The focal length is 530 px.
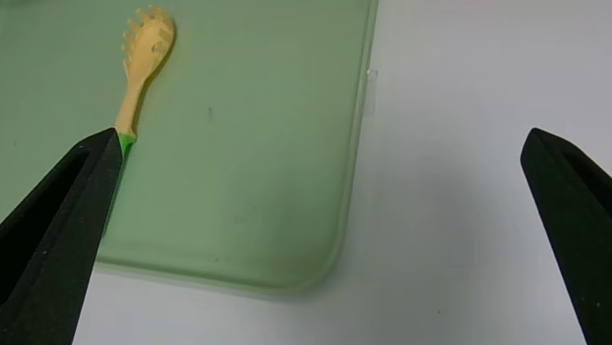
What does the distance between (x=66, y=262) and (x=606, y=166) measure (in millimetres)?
252

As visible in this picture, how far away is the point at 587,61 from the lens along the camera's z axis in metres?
0.284

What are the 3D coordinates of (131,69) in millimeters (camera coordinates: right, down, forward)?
(-128, -75, 377)

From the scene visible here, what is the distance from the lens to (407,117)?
30.6 centimetres

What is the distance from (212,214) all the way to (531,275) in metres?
0.179

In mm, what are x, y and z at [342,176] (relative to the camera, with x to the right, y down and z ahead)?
(20, 2, 302)

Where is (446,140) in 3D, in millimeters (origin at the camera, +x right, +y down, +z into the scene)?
(76, -17, 292)

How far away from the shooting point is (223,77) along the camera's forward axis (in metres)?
0.360

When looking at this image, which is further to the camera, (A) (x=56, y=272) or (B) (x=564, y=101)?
(B) (x=564, y=101)

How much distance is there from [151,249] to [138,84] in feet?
0.400

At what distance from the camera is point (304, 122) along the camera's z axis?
12.77 inches

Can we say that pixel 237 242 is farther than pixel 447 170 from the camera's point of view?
Yes

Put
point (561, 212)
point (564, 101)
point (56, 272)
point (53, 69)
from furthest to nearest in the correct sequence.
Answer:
point (53, 69), point (564, 101), point (561, 212), point (56, 272)

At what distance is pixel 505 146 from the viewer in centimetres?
28.0

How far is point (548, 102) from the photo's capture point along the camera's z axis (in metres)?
0.282

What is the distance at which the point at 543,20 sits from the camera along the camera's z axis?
30.2cm

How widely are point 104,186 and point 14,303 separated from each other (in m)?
0.044

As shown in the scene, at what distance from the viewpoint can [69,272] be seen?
0.095m

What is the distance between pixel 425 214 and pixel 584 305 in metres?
0.176

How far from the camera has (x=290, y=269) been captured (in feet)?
0.957

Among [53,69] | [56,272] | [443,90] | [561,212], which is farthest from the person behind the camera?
[53,69]

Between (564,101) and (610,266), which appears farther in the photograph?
(564,101)

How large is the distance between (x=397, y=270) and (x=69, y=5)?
1.215 ft
